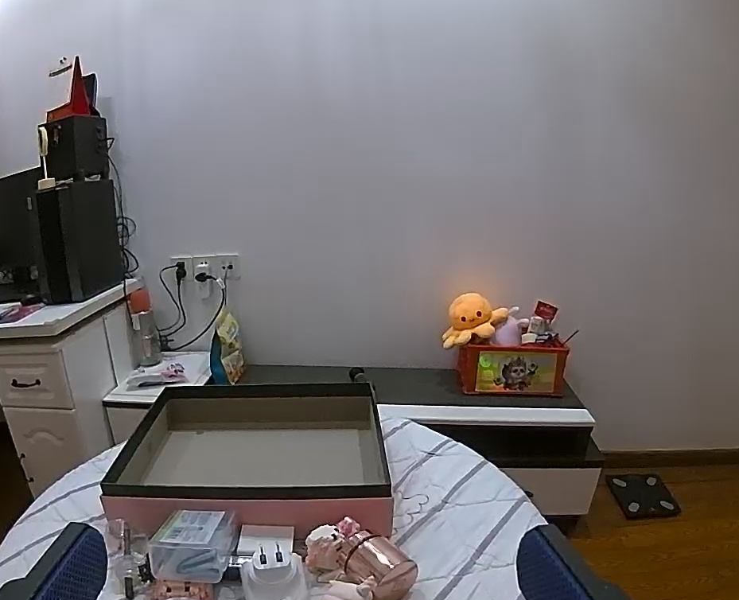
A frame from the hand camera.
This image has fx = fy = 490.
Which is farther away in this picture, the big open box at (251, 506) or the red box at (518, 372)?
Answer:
The red box
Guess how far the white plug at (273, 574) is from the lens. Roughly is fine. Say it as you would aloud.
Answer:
One foot
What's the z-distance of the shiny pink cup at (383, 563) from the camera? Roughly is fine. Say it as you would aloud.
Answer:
One foot
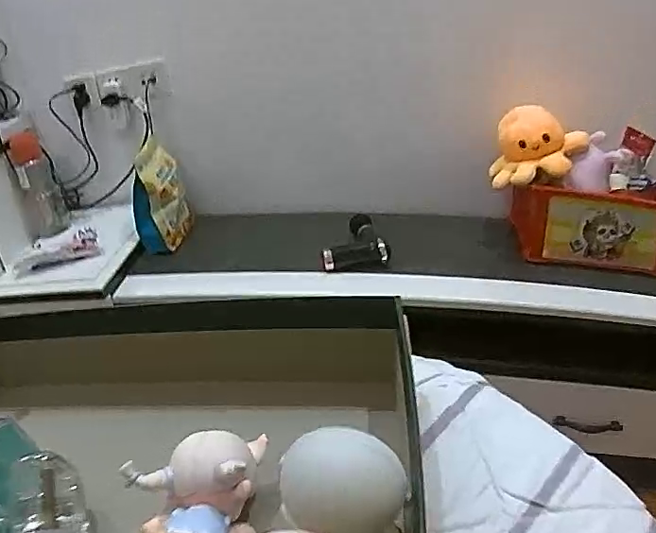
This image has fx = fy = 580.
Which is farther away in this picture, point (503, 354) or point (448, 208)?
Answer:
Point (448, 208)
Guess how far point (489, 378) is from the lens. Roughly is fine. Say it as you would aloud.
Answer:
Three feet
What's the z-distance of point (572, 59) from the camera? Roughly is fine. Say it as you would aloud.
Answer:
Four feet
